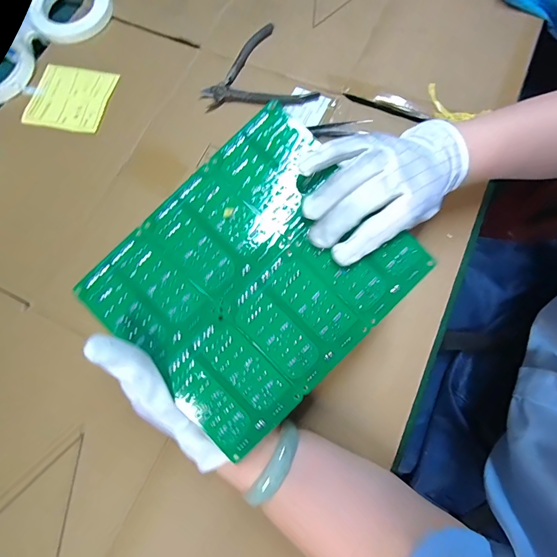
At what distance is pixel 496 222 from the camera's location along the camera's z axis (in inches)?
39.22

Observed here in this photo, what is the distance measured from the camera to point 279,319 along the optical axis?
0.843 ft

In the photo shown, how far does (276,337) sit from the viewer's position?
256mm

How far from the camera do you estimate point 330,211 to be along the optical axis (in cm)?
24.4

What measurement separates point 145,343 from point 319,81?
396 millimetres

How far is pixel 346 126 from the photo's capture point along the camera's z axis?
0.419 meters

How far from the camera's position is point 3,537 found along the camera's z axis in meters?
0.397

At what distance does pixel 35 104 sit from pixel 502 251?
0.691 metres

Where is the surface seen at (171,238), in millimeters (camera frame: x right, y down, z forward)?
(-80, -30, 260)

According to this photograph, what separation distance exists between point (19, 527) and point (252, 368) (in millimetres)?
406

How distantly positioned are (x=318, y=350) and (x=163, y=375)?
114mm

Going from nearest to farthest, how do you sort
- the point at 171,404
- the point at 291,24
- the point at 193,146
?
the point at 171,404 → the point at 193,146 → the point at 291,24

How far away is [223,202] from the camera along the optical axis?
0.860ft

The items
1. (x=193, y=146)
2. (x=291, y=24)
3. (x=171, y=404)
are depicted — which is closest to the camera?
(x=171, y=404)

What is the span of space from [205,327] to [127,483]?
202 millimetres

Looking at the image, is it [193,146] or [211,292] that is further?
[193,146]

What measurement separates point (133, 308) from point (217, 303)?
63 millimetres

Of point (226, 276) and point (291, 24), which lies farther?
point (291, 24)

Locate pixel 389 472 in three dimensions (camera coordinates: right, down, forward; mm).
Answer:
(99, 174, 310)

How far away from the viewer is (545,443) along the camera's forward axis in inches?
10.11

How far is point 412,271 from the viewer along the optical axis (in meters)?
0.260

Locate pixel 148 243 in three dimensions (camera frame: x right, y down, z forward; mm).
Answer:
(-98, -26, 261)
